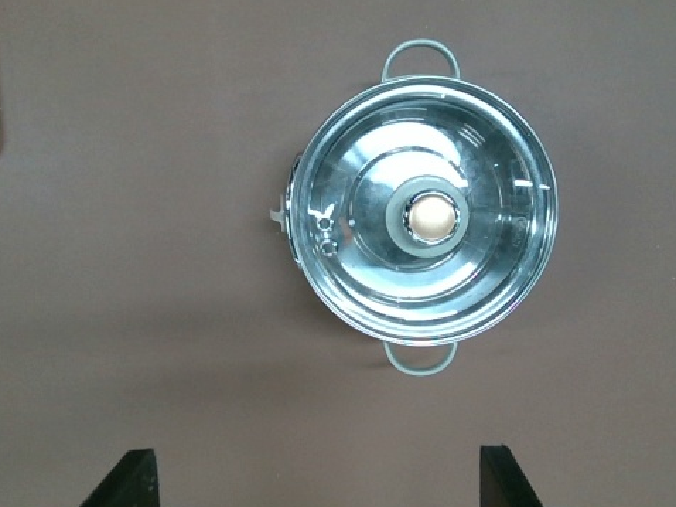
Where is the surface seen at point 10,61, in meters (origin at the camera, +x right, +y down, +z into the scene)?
(-0.360, -0.211, 0.610)

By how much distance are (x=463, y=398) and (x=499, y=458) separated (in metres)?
0.530

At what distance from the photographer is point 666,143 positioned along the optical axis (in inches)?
23.71

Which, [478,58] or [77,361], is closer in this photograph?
[478,58]

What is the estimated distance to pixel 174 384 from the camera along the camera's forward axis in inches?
25.40

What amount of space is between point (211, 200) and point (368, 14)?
267 millimetres

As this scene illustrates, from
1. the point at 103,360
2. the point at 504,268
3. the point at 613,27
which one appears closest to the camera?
the point at 504,268

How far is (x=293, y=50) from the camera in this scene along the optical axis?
0.602m

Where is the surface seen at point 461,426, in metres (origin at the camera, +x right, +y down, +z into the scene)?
(0.147, 0.206, 0.643)

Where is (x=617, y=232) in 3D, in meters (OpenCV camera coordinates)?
(0.320, -0.024, 0.614)

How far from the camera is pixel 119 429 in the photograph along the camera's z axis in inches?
25.69

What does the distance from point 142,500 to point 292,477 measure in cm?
55.3

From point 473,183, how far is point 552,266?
16.6 centimetres

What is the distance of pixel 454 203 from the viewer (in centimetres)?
44.0

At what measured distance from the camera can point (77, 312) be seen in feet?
2.093

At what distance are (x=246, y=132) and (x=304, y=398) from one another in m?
0.313

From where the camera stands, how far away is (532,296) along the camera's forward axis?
0.624 metres

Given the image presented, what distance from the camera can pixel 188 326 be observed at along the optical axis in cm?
63.7

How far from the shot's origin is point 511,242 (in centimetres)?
50.9

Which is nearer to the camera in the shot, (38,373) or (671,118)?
(671,118)

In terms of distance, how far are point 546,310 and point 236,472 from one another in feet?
1.354

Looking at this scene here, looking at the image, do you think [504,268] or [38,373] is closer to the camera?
[504,268]

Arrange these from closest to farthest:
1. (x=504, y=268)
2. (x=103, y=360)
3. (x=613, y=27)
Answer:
(x=504, y=268) → (x=613, y=27) → (x=103, y=360)
